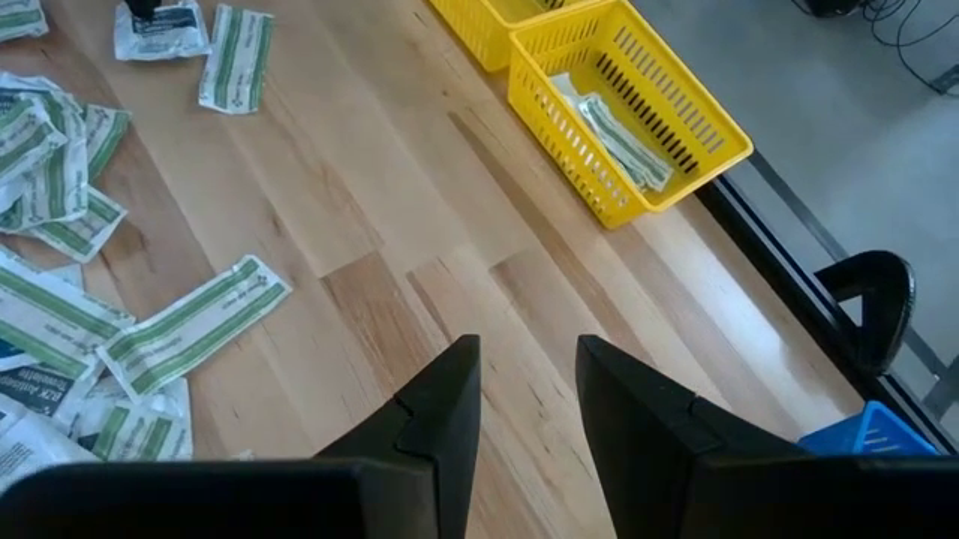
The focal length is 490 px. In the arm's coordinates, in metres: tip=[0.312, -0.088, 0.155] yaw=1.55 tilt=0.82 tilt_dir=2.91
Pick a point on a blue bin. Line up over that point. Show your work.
Blue bin: at (874, 433)
Going straight down, the gripper lands at: (441, 435)
Offset right in the image: about 0.249 m
Offset up in the image: about 0.002 m
Image right, in the arm's axes = (cos(yaw), sin(yaw)) = (cos(1.55), sin(1.55)) = (0.021, 1.000)
Image up, in the arm's axes = (-sin(yaw), cos(yaw)) = (-1.000, 0.021)
Move = offset right * image right + offset up * image up = 0.249 * (0.021, 1.000) + 0.002 * (-1.000, 0.021) = (0.003, 0.249) m
Goal = tip + move = (0.312, -0.088) + (0.003, 0.249) = (0.315, 0.161) m
Length of the move = sqrt(0.003^2 + 0.249^2) = 0.249 m
Lined up before the move (within 0.02 m)? 0.249 >= 0.02, so no
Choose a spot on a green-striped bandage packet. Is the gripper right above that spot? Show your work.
Green-striped bandage packet: at (231, 83)
Going straight down, the gripper lands at: (441, 435)
Offset right in the image: about -0.145 m
Offset up in the image: about 0.209 m
Image right, in the arm's axes = (cos(yaw), sin(yaw)) = (cos(1.55), sin(1.55)) = (0.021, 1.000)
Image up, in the arm's axes = (-sin(yaw), cos(yaw)) = (-1.000, 0.021)
Move = offset right * image right + offset up * image up = -0.145 * (0.021, 1.000) + 0.209 * (-1.000, 0.021) = (-0.212, -0.141) m
Goal = tip + move = (0.312, -0.088) + (-0.212, -0.141) = (0.100, -0.229) m
Length of the move = sqrt((-0.212)^2 + (-0.141)^2) = 0.255 m
Lined up (within 0.02 m)? 0.255 >= 0.02, so no
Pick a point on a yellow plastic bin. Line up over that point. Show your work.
Yellow plastic bin: at (594, 42)
Going straight down, the gripper lands at: (441, 435)
Offset right in the image: about 0.104 m
Offset up in the image: about 0.289 m
Image right, in the arm's axes = (cos(yaw), sin(yaw)) = (cos(1.55), sin(1.55)) = (0.021, 1.000)
Image up, in the arm's axes = (-sin(yaw), cos(yaw)) = (-1.000, 0.021)
Move = offset right * image right + offset up * image up = 0.104 * (0.021, 1.000) + 0.289 * (-1.000, 0.021) = (-0.287, 0.110) m
Goal = tip + move = (0.312, -0.088) + (-0.287, 0.110) = (0.025, 0.022) m
Length of the move = sqrt((-0.287)^2 + 0.110^2) = 0.307 m
Lined up before the move (within 0.02 m)? 0.307 >= 0.02, so no
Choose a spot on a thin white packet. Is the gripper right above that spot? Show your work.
Thin white packet: at (168, 38)
Going straight down, the gripper lands at: (441, 435)
Offset right in the image: about -0.187 m
Offset up in the image: about 0.234 m
Image right, in the arm's axes = (cos(yaw), sin(yaw)) = (cos(1.55), sin(1.55)) = (0.021, 1.000)
Image up, in the arm's axes = (-sin(yaw), cos(yaw)) = (-1.000, 0.021)
Move = offset right * image right + offset up * image up = -0.187 * (0.021, 1.000) + 0.234 * (-1.000, 0.021) = (-0.238, -0.182) m
Goal = tip + move = (0.312, -0.088) + (-0.238, -0.182) = (0.074, -0.270) m
Length of the move = sqrt((-0.238)^2 + (-0.182)^2) = 0.300 m
Lined up (within 0.02 m)? 0.300 >= 0.02, so no
